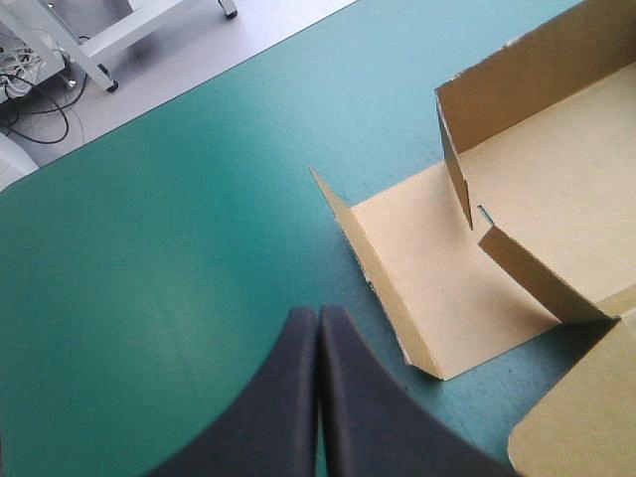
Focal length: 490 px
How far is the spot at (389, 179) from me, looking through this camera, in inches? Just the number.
19.2

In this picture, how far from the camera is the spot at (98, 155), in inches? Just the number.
24.4

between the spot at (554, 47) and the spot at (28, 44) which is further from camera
spot at (28, 44)

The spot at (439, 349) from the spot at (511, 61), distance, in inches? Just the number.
9.5

